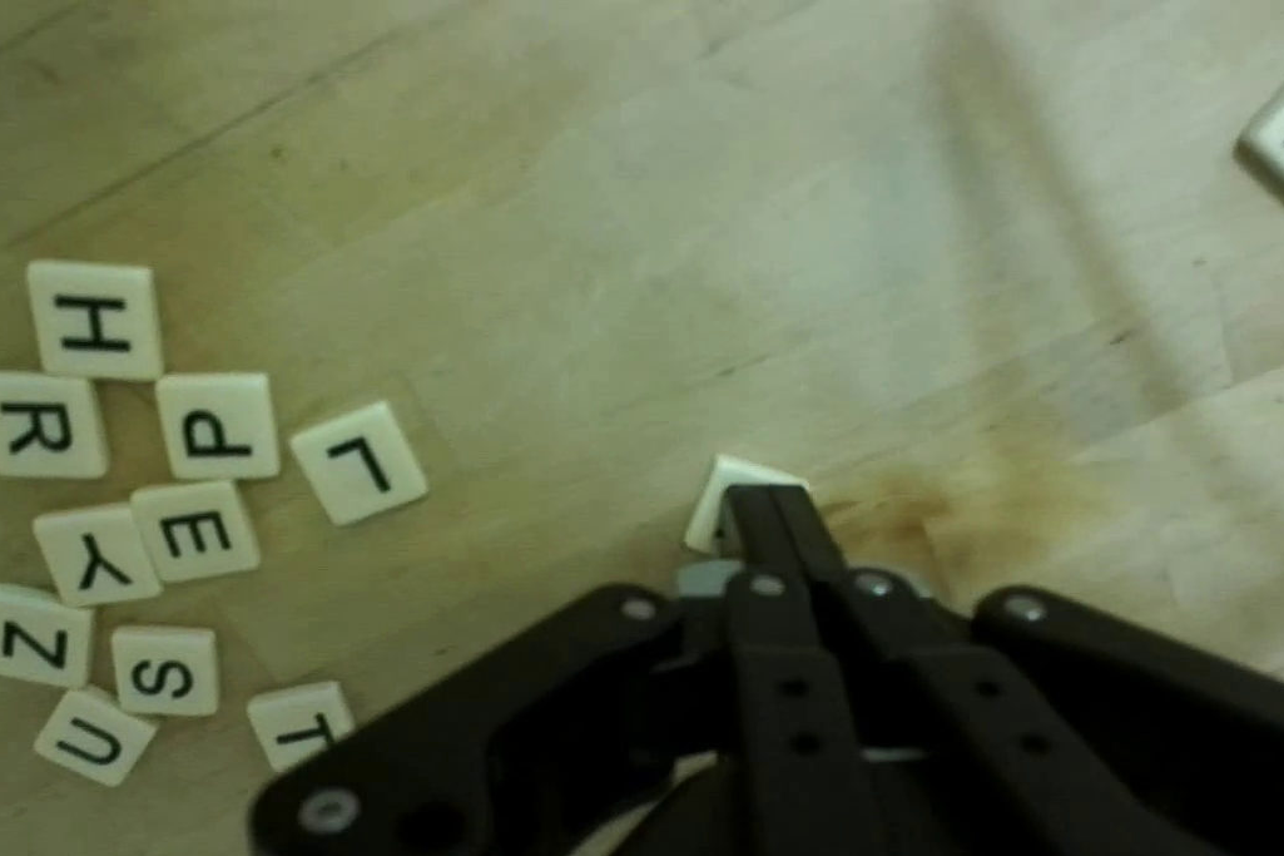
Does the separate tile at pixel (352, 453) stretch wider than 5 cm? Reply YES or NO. NO
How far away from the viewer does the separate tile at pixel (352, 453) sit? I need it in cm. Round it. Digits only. 16
